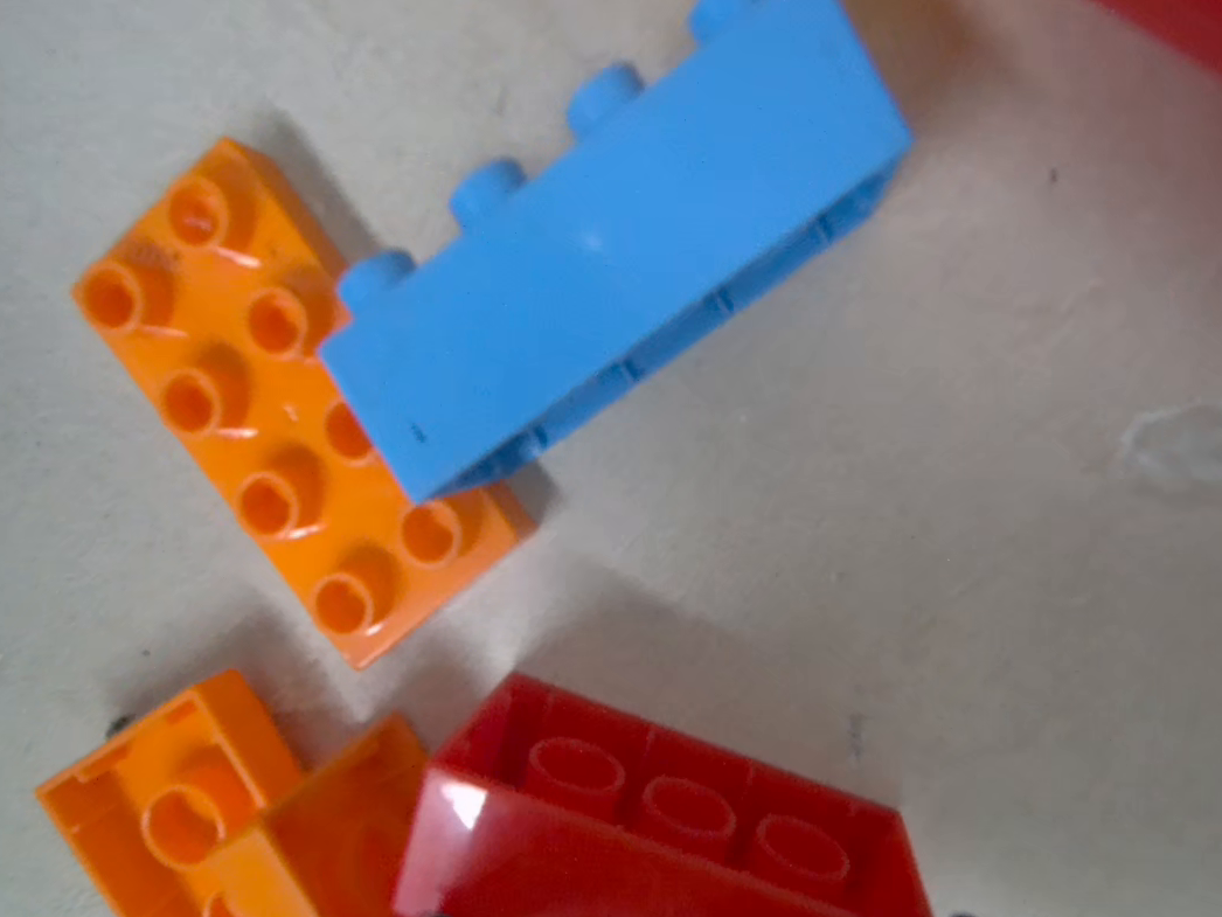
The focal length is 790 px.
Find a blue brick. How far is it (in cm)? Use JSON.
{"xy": [719, 172], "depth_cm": 8.2}
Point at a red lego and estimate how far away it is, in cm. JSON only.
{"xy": [617, 853], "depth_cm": 9.2}
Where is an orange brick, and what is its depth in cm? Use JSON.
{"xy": [213, 303], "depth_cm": 10.9}
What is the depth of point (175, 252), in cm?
10.8
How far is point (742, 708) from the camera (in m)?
0.121
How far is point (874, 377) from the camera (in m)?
0.112
